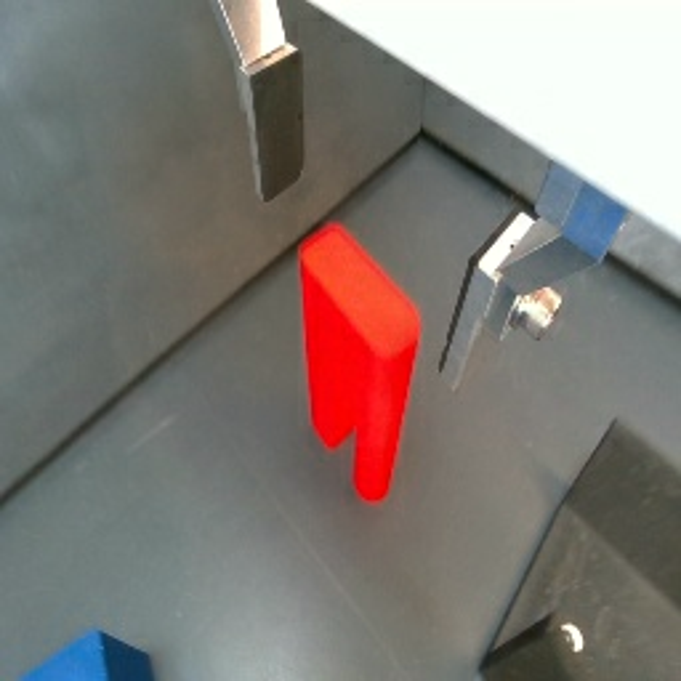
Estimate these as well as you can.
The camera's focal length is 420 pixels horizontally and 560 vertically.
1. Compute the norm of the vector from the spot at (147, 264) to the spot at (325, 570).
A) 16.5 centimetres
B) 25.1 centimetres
A) 16.5 centimetres
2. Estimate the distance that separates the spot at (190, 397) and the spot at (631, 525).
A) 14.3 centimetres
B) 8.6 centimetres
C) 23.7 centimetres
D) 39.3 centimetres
C) 23.7 centimetres
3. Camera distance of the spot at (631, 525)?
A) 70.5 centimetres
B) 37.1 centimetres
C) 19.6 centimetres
C) 19.6 centimetres
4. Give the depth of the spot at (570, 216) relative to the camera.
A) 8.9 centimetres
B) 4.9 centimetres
A) 8.9 centimetres
